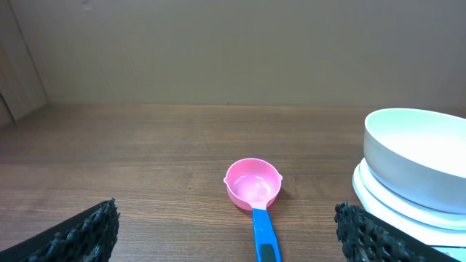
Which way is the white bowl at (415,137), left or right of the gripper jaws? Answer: Hmm, right.
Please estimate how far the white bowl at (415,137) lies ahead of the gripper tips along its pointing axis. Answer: Something like 23.5 cm.
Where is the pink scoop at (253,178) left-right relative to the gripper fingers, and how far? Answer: Looks like 2.9 cm to the right.
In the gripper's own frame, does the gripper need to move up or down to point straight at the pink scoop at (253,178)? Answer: To aim directly at the pink scoop at (253,178), the end effector must shift, in its own frame, down.
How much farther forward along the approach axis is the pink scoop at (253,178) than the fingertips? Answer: Roughly 21.6 cm.
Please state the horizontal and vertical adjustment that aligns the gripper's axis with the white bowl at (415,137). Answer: Shift 26.7 cm to the right and 8.7 cm down.
